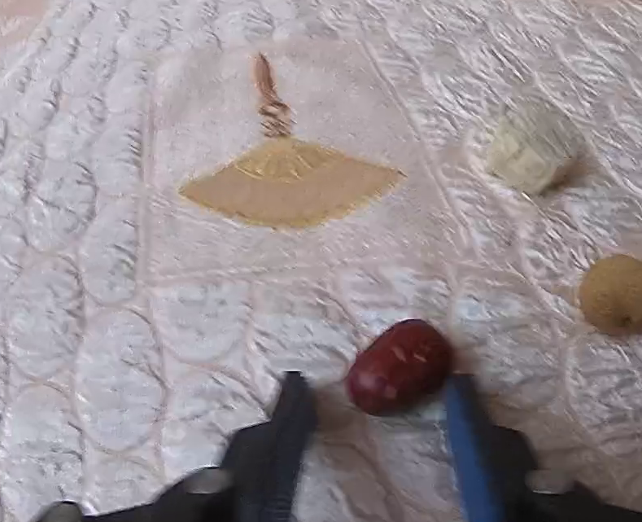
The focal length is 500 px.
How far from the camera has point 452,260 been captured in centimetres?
15.3

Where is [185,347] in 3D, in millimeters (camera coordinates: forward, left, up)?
(139, 39, -24)

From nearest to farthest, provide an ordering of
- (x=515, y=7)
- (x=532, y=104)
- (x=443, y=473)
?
1. (x=443, y=473)
2. (x=532, y=104)
3. (x=515, y=7)

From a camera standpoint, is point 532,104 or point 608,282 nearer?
point 608,282

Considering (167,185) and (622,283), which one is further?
(167,185)

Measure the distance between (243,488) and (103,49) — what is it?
0.243m

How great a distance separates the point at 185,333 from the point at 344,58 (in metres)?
0.146

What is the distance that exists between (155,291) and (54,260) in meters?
0.044

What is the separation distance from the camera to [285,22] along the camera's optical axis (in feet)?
0.788

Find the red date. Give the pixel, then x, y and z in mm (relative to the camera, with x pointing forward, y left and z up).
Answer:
(400, 366), at (122, -20, -26)

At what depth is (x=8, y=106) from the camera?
215 mm

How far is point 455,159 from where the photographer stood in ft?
0.586

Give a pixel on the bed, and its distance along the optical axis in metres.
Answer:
[57,227], 0.167 metres

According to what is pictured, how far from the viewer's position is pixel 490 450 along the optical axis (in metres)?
0.085

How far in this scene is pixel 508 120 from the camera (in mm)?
164

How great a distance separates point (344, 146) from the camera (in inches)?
7.20

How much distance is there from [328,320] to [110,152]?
0.116 meters

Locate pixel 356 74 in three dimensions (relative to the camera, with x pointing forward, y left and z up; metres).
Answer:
(0.210, -0.015, 0.082)

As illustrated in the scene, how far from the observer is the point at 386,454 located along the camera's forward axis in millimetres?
120
